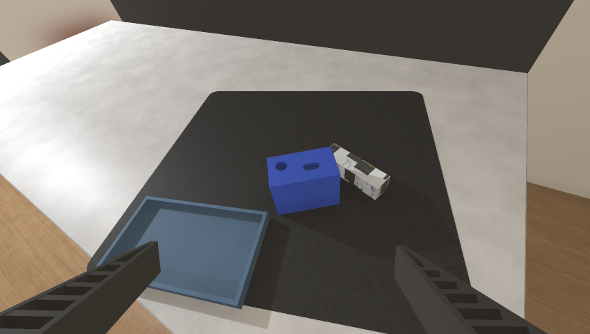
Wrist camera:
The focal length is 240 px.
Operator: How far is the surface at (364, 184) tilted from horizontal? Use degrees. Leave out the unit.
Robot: 89
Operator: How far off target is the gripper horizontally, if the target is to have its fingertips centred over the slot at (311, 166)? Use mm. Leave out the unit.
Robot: 165
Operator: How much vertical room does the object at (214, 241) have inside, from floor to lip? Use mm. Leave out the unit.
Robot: 12
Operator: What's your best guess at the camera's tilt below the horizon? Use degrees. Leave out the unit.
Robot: 48
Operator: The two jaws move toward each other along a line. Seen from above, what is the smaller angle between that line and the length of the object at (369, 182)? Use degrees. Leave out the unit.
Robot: 46
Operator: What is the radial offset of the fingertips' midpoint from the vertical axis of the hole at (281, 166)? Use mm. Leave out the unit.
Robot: 170
